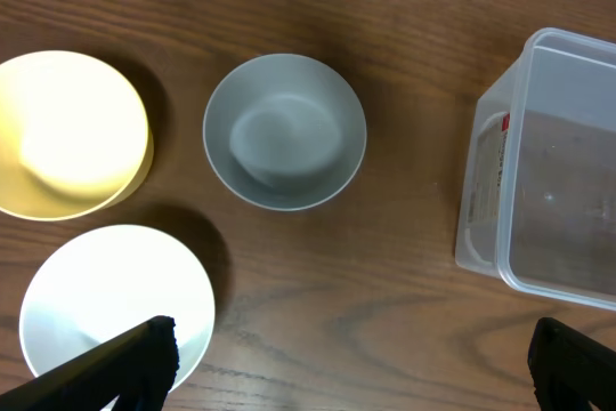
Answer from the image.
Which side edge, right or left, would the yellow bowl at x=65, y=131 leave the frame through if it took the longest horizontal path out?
right
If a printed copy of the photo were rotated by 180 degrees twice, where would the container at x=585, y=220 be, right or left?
right
